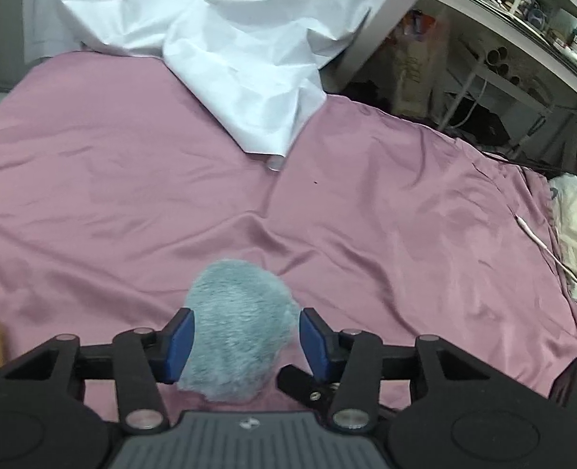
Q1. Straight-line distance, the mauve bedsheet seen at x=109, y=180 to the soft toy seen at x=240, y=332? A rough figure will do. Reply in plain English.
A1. The mauve bedsheet seen at x=109, y=180 and the soft toy seen at x=240, y=332 sit about 22 cm from each other.

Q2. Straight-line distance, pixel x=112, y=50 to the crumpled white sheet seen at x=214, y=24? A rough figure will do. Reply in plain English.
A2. Pixel x=112, y=50 and the crumpled white sheet seen at x=214, y=24 sit about 17 cm from each other.

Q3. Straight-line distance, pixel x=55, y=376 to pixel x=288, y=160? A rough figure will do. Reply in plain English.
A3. Pixel x=55, y=376 and pixel x=288, y=160 sit about 33 cm from each other.

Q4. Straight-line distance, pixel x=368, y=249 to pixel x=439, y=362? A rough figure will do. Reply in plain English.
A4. Pixel x=368, y=249 and pixel x=439, y=362 sit about 25 cm from each other.

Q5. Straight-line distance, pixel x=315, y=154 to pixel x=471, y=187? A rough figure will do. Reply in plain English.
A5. Pixel x=315, y=154 and pixel x=471, y=187 sit about 25 cm from each other.

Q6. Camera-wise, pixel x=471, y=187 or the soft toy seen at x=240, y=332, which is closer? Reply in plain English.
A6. Of pixel x=471, y=187 and the soft toy seen at x=240, y=332, the camera is closer to the soft toy seen at x=240, y=332.

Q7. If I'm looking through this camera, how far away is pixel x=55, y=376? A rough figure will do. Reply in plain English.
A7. Pixel x=55, y=376 sits 6 cm from the camera.

